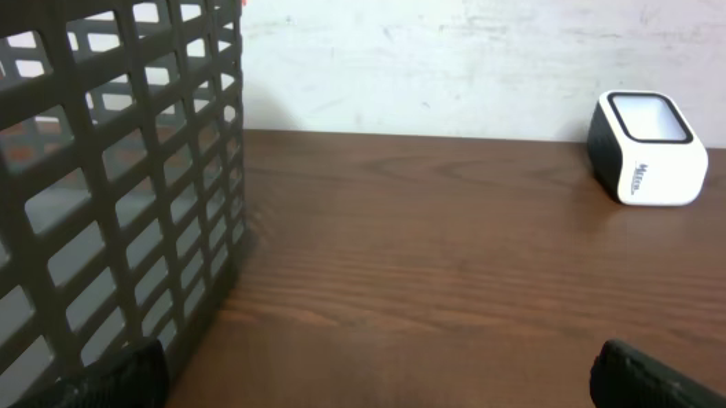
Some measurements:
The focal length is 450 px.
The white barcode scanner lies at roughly 17.2 in from the camera.
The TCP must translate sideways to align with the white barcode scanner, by 10.4 in right.
